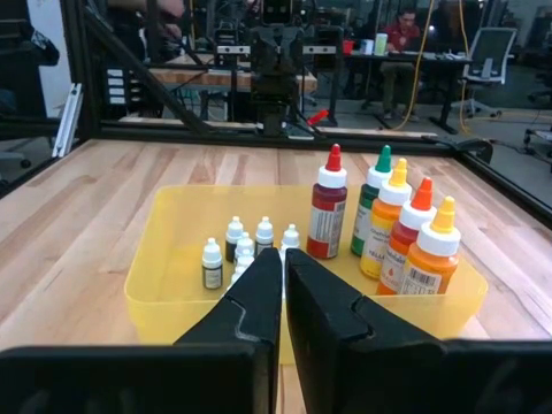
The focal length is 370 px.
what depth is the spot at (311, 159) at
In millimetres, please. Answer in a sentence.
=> The depth of the spot at (311, 159) is 706 millimetres.
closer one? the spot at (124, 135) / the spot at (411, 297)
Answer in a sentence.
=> Looking at the spot at (124, 135) and the spot at (411, 297), what sits nearer the lens is the spot at (411, 297).
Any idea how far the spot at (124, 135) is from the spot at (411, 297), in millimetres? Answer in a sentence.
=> The segment joining the spot at (124, 135) and the spot at (411, 297) has a length of 656 millimetres.
